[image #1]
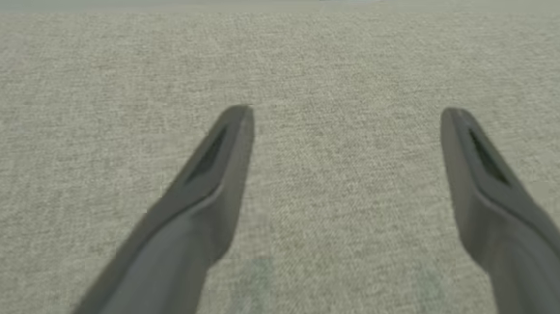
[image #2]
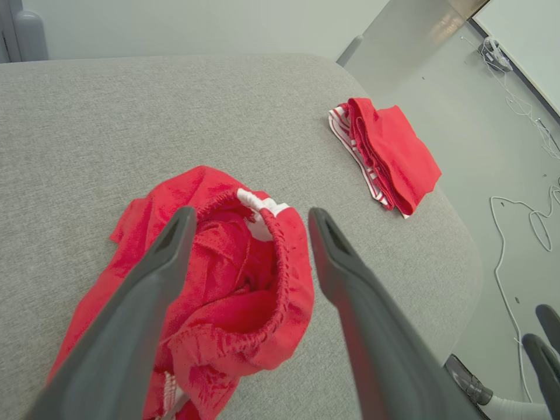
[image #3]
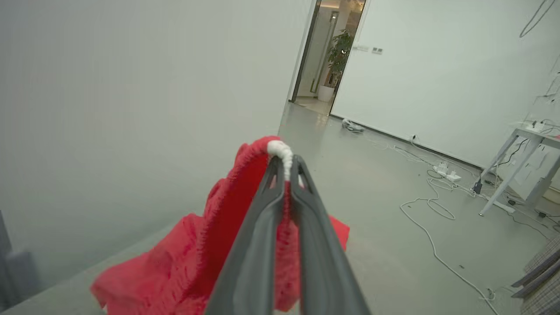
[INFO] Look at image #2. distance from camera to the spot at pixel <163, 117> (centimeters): 27.7
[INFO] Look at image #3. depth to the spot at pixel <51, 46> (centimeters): 28.2
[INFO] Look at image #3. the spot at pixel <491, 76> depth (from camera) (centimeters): 258.1
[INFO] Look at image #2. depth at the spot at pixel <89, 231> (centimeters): 19.5
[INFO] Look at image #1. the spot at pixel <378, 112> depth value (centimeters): 19.0
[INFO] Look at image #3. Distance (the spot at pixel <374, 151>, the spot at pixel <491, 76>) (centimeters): 177.4
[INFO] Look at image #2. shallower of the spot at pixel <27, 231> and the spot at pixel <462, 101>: spot at pixel <27, 231>
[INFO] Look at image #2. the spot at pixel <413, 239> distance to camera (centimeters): 40.4
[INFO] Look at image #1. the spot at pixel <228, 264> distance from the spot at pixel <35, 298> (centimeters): 4.9
